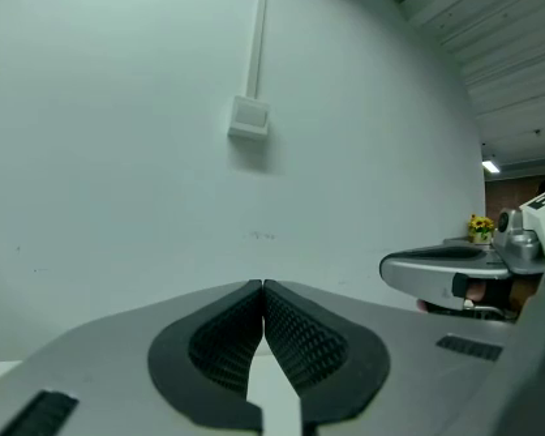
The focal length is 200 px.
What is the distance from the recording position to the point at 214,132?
407 millimetres

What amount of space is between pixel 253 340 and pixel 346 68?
77.8 cm

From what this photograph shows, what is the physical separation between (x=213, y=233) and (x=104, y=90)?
424 mm

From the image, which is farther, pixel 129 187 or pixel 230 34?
pixel 230 34

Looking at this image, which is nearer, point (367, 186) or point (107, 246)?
point (107, 246)

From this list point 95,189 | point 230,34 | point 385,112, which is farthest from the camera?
point 385,112

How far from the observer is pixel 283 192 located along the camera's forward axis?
0.483 m

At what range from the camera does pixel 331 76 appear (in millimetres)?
522

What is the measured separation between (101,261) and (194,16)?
679 mm

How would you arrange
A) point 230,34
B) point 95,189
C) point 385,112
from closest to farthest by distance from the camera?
point 95,189 → point 230,34 → point 385,112

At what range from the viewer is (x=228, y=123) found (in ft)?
1.268

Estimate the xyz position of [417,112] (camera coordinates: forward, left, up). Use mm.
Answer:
(721, -691, 458)

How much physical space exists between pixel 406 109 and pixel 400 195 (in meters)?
0.390

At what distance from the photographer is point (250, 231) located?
1.504 feet

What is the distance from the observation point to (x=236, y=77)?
412 millimetres

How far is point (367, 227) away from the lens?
601 mm

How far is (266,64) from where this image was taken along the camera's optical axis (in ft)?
1.434

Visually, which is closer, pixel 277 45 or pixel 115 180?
pixel 115 180

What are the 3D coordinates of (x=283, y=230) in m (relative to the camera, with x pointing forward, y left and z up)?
(0.490, -0.027, -0.031)

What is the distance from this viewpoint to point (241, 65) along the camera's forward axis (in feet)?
1.357

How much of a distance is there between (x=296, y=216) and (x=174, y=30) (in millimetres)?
600

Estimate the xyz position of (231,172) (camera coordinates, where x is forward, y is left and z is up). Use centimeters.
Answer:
(43.1, 9.3, 10.1)

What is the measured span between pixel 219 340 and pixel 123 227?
0.402 meters
